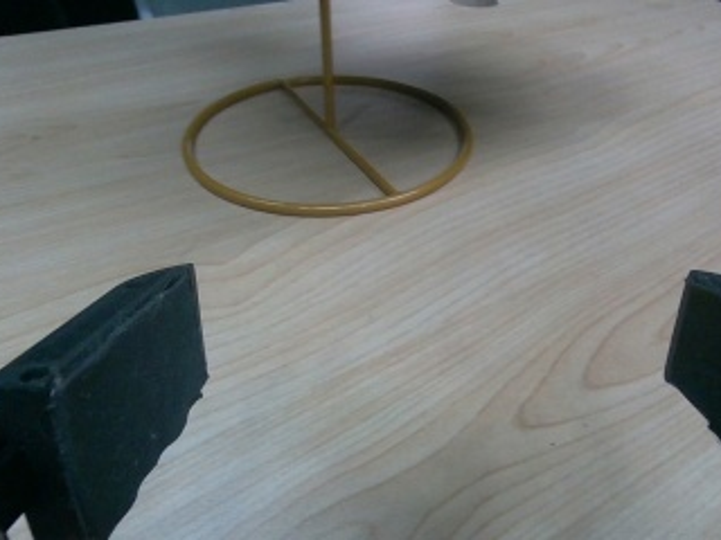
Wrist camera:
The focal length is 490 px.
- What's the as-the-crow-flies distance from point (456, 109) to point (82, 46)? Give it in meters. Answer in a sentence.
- The distance of point (456, 109) from point (82, 46) is about 0.308 m.
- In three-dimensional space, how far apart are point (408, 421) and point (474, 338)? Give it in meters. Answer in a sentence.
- The distance separating point (408, 421) and point (474, 338) is roughly 0.041 m.
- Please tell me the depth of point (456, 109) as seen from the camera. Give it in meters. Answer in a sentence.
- Point (456, 109) is at a depth of 0.300 m.
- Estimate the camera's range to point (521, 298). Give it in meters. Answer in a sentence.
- Seen from the camera, point (521, 298) lies at a depth of 0.184 m.
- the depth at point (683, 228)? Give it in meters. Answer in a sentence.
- The estimated depth of point (683, 228) from the camera is 0.214 m.
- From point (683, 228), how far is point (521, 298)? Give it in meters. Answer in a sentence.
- As the crow flies, point (683, 228) to point (521, 298) is 0.097 m.
